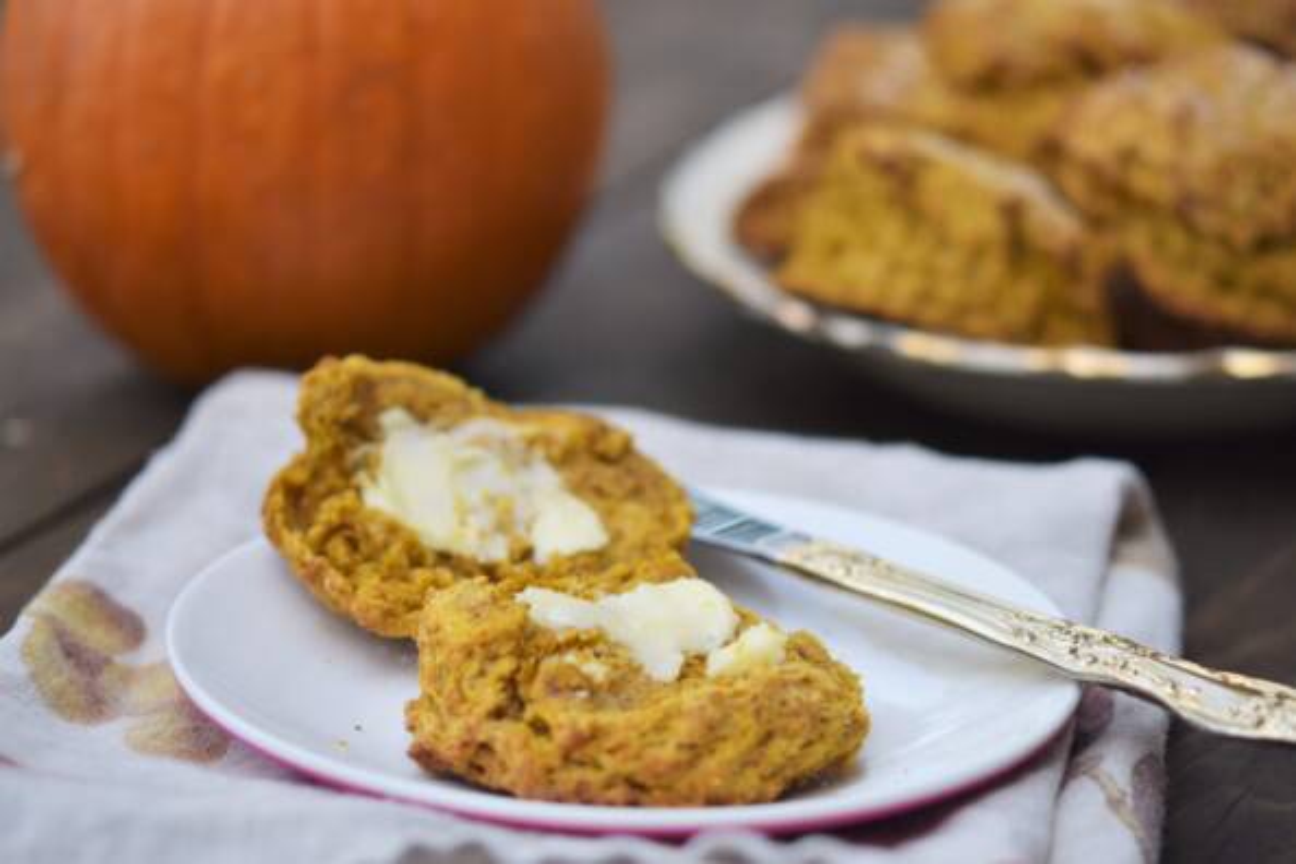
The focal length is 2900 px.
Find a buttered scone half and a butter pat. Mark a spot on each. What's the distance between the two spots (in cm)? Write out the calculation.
Buttered scone half: pixel (625, 697), depth ~ 50.0 cm
Butter pat: pixel (662, 625), depth ~ 51.6 cm
Gap in the image plane ~ 1.3 cm
Depth gap = 51.6 - 50.0 = 1.6 cm
Total distance = sqrt(gap in the image plane**2 + depth gap**2) = sqrt(1.3**2 + 1.6**2) = 2.1 cm
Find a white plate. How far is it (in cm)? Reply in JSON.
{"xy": [369, 681], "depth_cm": 54.1}
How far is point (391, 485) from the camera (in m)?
0.57
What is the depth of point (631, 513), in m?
0.59
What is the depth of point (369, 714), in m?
0.53
